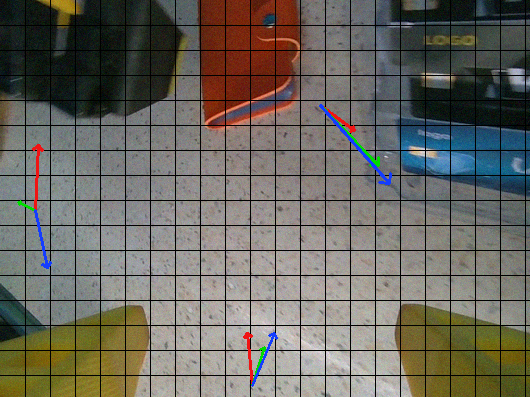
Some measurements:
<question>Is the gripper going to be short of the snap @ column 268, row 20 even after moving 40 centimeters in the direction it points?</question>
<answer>nope</answer>
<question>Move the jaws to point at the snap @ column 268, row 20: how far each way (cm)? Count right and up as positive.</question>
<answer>(-0.1, +8.5)</answer>
